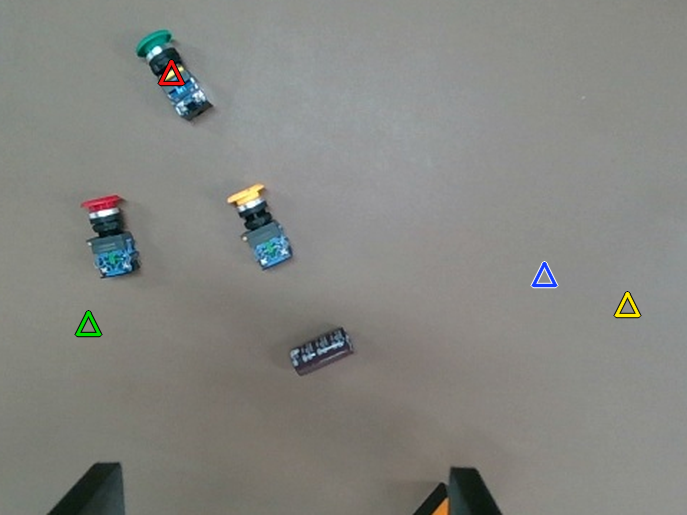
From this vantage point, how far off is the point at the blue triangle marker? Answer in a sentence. The range from the camera to the point at the blue triangle marker is 579 mm.
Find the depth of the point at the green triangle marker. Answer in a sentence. From the viewpoint of this photo, the point at the green triangle marker is 569 mm away.
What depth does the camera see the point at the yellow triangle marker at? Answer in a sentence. From where the picture was taken, the point at the yellow triangle marker is about 586 mm away.
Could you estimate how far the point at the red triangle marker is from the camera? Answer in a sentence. The depth at the point at the red triangle marker is 515 mm.
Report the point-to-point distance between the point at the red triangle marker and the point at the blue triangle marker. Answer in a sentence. From the point at the red triangle marker to the point at the blue triangle marker it is 418 mm.
